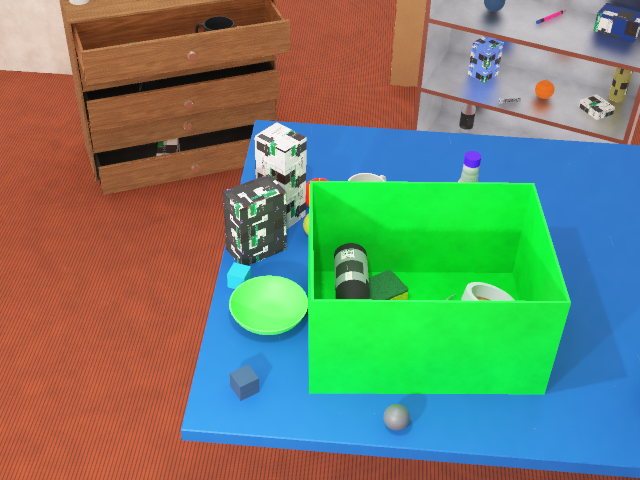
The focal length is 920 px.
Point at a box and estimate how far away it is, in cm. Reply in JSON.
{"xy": [284, 165], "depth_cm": 175.1}
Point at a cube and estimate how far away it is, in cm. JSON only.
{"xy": [238, 275], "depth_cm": 170.9}
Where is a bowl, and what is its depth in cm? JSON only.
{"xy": [268, 305], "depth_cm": 169.5}
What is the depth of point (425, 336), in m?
1.458
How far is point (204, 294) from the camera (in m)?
2.685
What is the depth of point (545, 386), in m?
1.545
